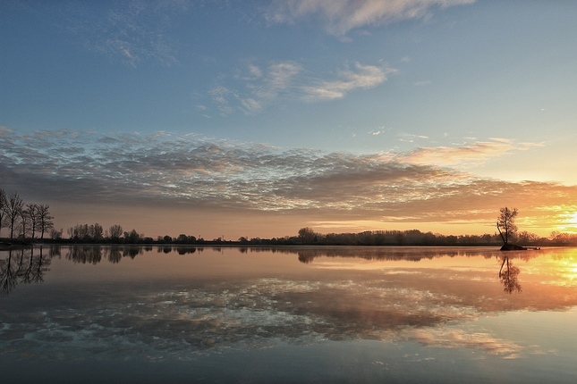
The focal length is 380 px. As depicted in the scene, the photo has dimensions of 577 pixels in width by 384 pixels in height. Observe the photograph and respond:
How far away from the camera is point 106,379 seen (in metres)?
7.32

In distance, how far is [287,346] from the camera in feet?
31.7

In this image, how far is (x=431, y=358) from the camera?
8.76 metres

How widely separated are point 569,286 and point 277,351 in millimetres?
20825

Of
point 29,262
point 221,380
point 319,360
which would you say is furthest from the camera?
point 29,262

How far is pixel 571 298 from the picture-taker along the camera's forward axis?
17328mm

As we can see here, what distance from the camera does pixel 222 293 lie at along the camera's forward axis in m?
17.9

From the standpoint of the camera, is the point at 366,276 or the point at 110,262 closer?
the point at 366,276

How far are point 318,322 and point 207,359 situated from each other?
456cm

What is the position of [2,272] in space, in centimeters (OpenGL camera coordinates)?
(-1979, -560, -2612)

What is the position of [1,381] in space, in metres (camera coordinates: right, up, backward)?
(-5.44, -3.60, -7.16)

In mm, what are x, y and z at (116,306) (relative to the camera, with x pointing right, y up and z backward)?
(-6534, -4373, -14375)

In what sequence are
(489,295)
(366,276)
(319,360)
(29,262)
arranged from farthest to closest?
(29,262), (366,276), (489,295), (319,360)

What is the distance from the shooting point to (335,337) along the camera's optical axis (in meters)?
10.5

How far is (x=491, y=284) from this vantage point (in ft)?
73.1

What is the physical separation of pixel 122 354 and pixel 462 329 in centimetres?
962

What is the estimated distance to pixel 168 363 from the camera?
8.29 meters

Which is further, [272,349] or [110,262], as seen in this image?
[110,262]

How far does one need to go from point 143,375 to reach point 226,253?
60.0 m

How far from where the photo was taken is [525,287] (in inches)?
827

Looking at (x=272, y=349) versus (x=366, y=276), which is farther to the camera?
(x=366, y=276)

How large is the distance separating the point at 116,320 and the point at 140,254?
48285 mm

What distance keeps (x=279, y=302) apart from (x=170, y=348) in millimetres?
6803
